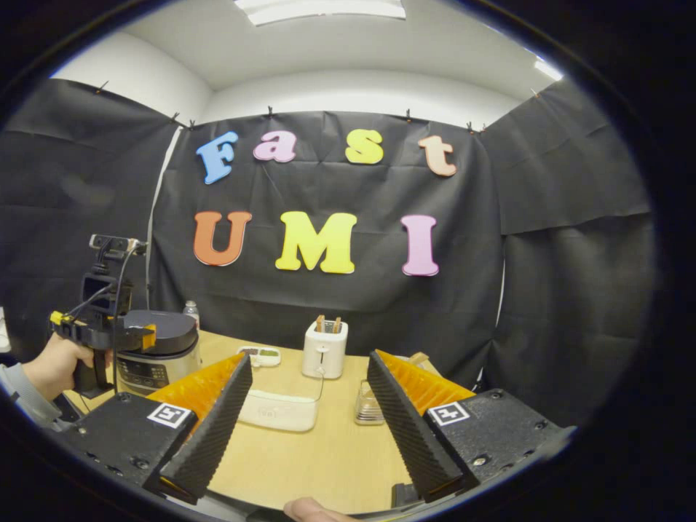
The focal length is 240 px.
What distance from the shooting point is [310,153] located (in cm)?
109.9

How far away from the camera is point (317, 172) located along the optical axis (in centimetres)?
108.5

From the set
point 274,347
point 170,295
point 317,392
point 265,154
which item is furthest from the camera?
point 265,154

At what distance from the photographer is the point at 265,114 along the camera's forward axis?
110.2 centimetres

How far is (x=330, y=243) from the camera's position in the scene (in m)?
1.051

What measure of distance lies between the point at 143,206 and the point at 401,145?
1.548 m

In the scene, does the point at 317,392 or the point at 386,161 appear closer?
the point at 317,392

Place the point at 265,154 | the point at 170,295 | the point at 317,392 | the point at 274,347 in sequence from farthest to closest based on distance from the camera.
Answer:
the point at 265,154 → the point at 170,295 → the point at 274,347 → the point at 317,392

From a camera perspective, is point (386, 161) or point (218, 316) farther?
point (386, 161)

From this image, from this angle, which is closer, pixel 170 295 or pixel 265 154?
pixel 170 295

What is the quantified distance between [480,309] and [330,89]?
1.803 meters

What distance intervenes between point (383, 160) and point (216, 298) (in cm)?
114.2

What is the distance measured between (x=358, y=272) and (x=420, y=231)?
36.2 centimetres

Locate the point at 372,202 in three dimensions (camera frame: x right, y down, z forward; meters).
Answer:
(0.122, -0.310, 1.069)

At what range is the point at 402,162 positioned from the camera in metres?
1.088

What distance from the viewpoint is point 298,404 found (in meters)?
0.397

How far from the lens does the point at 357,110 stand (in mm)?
1185

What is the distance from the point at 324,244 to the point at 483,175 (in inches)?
38.98

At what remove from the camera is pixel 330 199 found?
1.069 meters

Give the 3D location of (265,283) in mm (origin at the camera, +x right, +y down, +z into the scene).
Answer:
(-371, 117, 998)

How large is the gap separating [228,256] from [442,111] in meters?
1.718

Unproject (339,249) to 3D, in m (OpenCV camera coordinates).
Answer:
(-0.037, -0.060, 1.048)

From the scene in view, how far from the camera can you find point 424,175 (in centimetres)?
107.6
